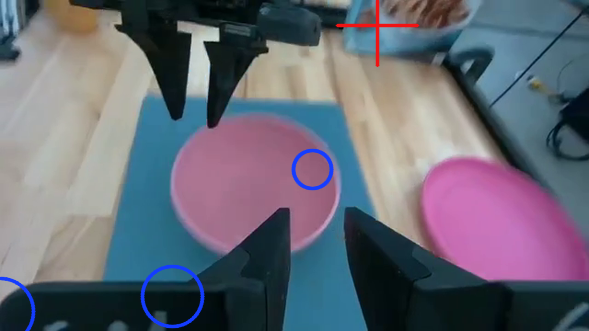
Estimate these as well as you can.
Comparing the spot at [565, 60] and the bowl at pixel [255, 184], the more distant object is the spot at [565, 60].
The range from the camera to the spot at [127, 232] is 290 millimeters.
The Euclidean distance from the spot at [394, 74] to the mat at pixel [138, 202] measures 467 millimeters.
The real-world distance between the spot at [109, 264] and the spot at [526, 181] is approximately 503 millimeters.
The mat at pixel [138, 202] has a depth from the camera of 311 millimeters.
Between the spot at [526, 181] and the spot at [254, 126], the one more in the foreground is the spot at [254, 126].
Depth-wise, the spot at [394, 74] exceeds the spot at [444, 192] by 151 millimeters.
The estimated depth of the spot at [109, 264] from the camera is 271 millimeters.
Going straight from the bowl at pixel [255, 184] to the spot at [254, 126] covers 59 millimeters.
